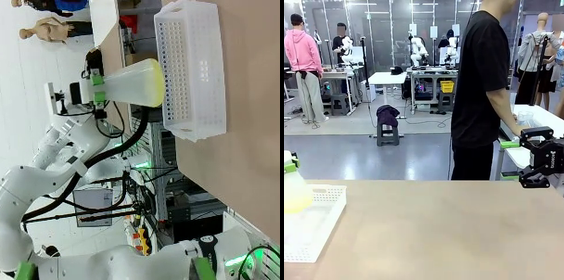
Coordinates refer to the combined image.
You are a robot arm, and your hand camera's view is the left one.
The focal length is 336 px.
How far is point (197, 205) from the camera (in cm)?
202.0
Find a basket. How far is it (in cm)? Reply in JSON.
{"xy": [192, 66], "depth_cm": 59.7}
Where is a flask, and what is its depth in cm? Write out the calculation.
Position in the image: (133, 84)
Endpoints: (104, 82), (162, 82)
Apparent size = 162 - 104 = 58 px
Actual size: about 12.0 cm
Depth = focal length * actual size / apparent size = 336 * 12.0 / 58 = 69.5 cm
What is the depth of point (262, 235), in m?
0.80
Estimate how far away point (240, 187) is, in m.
0.63
